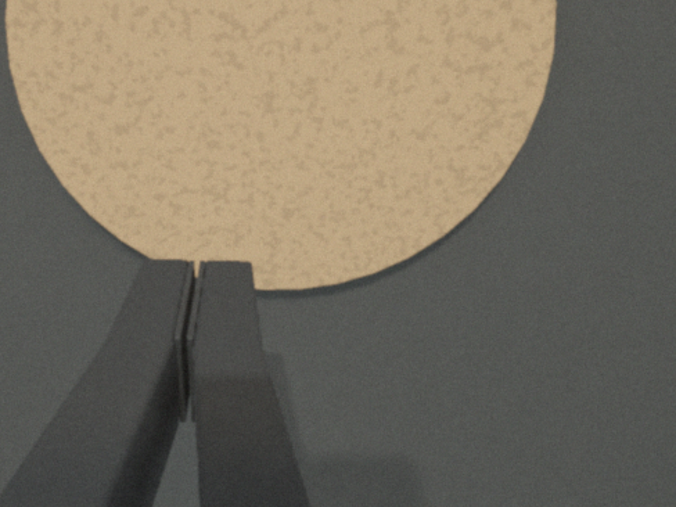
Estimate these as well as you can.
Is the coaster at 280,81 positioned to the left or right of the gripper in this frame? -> right
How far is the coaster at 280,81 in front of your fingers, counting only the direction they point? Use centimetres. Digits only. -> 3.1
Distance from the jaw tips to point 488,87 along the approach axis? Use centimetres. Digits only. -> 3.0
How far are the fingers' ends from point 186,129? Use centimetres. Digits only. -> 3.6
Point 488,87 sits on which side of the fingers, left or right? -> right
